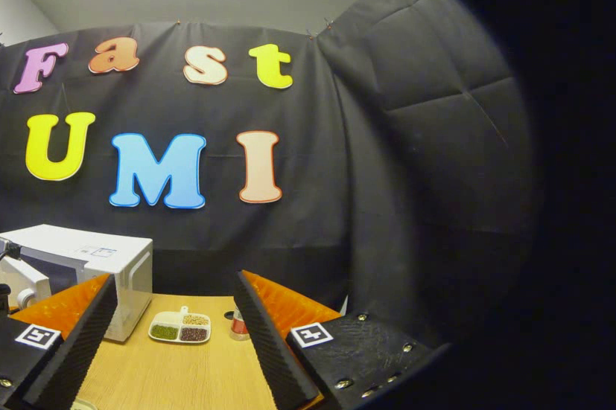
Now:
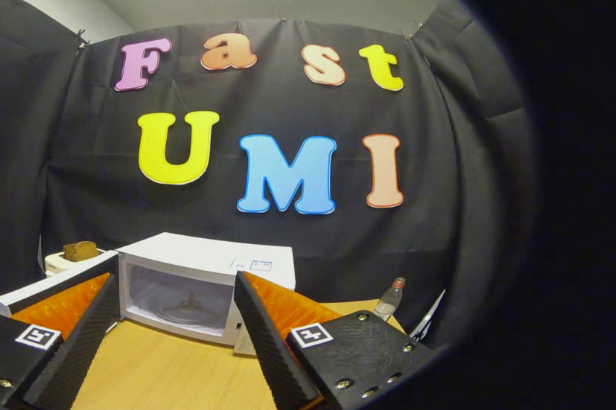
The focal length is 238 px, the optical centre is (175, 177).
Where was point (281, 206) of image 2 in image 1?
[151, 200]
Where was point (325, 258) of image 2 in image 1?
[198, 251]
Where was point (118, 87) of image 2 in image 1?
[16, 90]
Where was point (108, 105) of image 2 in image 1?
[5, 107]
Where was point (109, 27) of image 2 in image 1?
[31, 29]
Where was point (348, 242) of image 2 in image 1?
[222, 236]
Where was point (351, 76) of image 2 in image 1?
[234, 75]
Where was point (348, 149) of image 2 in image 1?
[221, 146]
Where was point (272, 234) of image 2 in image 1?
[143, 227]
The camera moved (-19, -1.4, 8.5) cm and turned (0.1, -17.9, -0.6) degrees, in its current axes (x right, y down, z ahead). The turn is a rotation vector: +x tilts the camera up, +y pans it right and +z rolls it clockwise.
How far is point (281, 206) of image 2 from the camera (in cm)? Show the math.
Match in image 1: (151, 200)
Lens distortion: too large to triangulate
Depth ~ 74.1 cm
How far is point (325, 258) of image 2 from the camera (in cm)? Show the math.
Match in image 1: (198, 251)
Lens distortion: too large to triangulate
Depth ~ 66.2 cm
